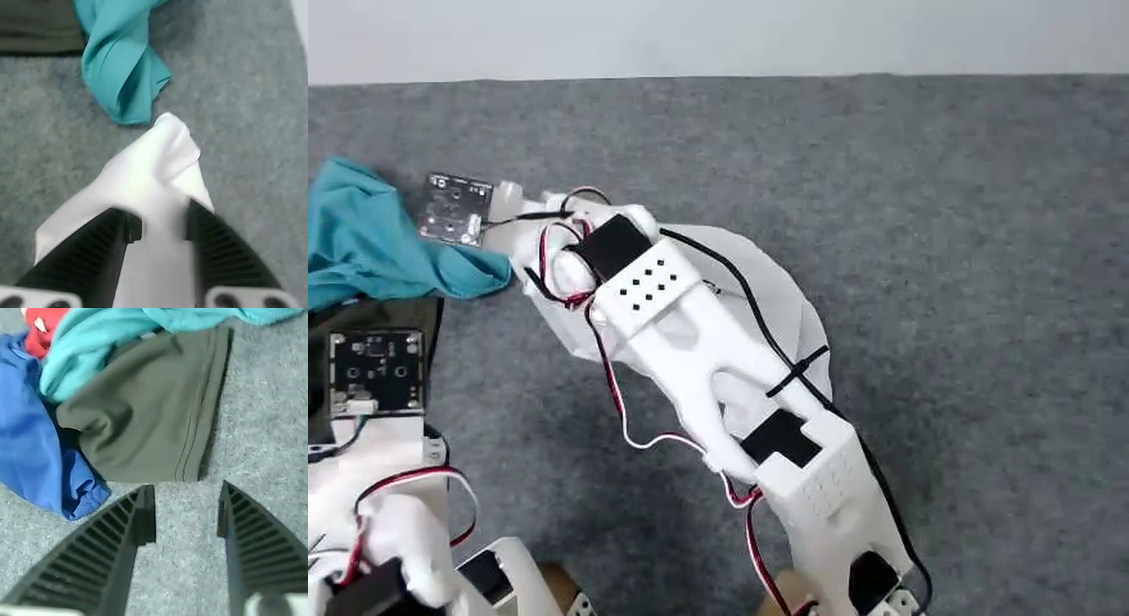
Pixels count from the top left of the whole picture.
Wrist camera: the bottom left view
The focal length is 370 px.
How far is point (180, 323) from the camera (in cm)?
34.2
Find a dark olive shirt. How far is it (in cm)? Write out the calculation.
Pixel: (149, 407)
Opposite edges: (60, 404), (218, 404)
Apparent span = 218 - 60 = 158 px
Physical span ≈ 14.0 cm
Depth = focal length × physical span / apparent span = 370 × 14.0 / 158 = 32.8 cm
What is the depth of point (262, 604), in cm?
7.5
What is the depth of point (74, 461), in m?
0.34
